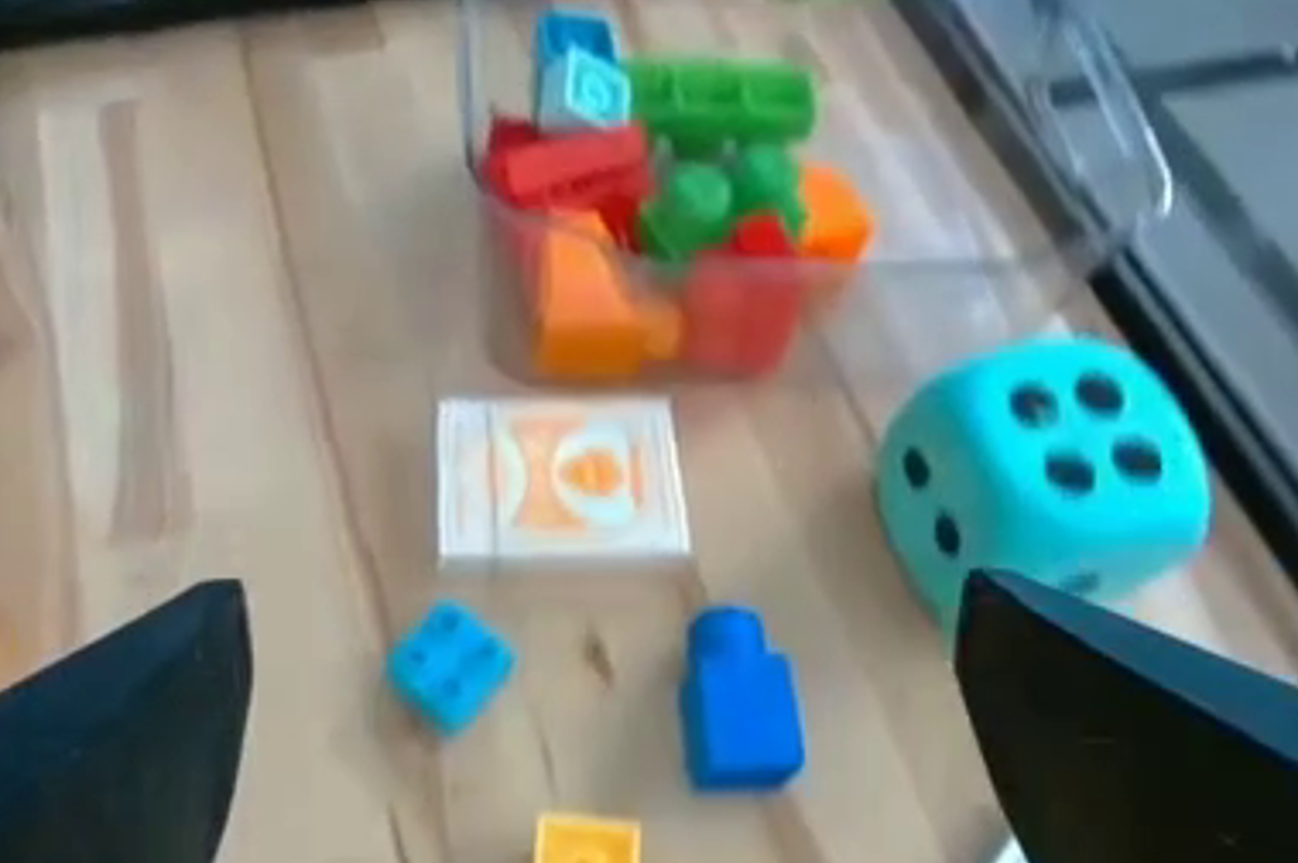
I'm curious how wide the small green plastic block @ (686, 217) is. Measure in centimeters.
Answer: 3.4
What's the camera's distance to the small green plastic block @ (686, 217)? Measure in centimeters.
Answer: 42.2
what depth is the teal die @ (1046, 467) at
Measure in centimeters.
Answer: 36.8
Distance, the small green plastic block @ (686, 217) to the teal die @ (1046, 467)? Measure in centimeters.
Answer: 15.5
